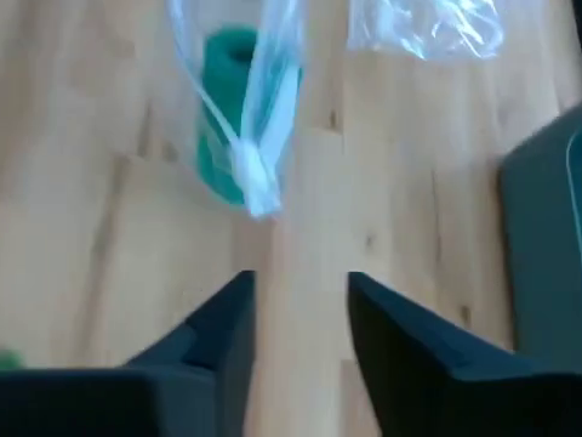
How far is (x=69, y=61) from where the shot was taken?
10.47 inches

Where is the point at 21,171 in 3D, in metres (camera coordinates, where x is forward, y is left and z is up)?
(0.237, 0.170, 0.029)

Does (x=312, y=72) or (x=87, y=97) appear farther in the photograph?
(x=312, y=72)

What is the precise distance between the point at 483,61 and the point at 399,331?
435mm

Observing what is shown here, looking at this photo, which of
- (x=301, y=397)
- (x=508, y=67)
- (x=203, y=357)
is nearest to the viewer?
(x=203, y=357)

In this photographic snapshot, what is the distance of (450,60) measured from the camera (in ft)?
1.320

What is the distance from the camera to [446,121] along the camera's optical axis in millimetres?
379

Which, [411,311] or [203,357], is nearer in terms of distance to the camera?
[203,357]

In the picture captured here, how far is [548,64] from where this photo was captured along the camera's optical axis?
460mm

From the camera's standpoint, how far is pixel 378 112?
352 mm

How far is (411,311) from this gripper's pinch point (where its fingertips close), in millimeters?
34

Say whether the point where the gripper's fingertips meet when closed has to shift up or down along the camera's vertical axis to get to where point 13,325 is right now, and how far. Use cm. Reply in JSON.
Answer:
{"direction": "down", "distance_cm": 4.3}

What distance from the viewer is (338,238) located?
12.00 inches

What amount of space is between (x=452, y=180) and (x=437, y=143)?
3.6cm

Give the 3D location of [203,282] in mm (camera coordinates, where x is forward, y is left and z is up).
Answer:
(260, 59, -43)

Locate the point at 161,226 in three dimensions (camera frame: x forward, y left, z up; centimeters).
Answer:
(25.9, 8.7, -0.5)

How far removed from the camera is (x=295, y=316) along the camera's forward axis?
276 millimetres

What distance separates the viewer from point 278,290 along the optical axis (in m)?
0.277

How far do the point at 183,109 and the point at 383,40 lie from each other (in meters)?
0.208

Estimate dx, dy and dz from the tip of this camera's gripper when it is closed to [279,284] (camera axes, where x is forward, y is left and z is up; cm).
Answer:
(16.8, 1.3, -2.8)

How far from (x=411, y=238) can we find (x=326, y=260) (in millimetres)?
81

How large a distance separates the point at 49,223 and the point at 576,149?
465 millimetres

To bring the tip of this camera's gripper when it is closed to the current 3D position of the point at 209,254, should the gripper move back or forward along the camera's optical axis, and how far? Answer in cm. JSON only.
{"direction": "forward", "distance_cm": 15.6}

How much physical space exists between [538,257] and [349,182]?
16.0 centimetres

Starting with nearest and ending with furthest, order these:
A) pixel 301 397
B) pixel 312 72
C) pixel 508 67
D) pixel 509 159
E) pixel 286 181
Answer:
pixel 301 397, pixel 286 181, pixel 312 72, pixel 509 159, pixel 508 67

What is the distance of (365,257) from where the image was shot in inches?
12.16

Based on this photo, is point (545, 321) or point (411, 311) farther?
point (545, 321)
